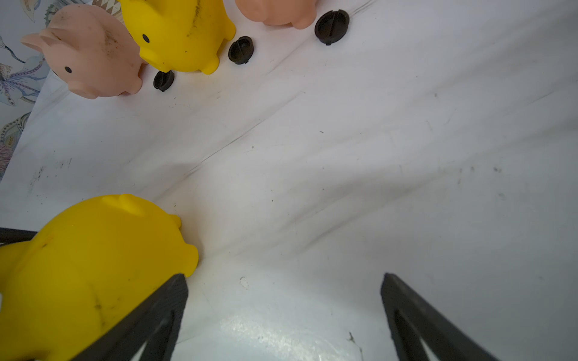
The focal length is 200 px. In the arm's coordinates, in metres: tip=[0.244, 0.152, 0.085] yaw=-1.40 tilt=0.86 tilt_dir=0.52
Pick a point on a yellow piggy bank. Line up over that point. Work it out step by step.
Yellow piggy bank: at (179, 30)
Spot straight below the gripper: (318, 271)
Offset right in the image ≈ -0.116 m
Offset up in the image ≈ 0.212 m
Image right, in the arm's axes = (cos(yaw), sin(yaw)) = (cos(-1.40), sin(-1.40)) = (0.170, -0.985)
Image up, in the arm's axes = (-sin(yaw), cos(yaw)) = (0.985, 0.170)
Move = offset right × image right + offset up × image up = -0.116 × (0.170, -0.985) + 0.212 × (0.985, 0.170) = (0.189, 0.150) m
Goal = tip + move = (0.244, 0.152) + (0.189, 0.150) = (0.433, 0.302) m
Length of the move = √(0.189² + 0.150²) = 0.241 m
Lined up to begin with (within 0.02 m)? 0.241 ≥ 0.02, so no
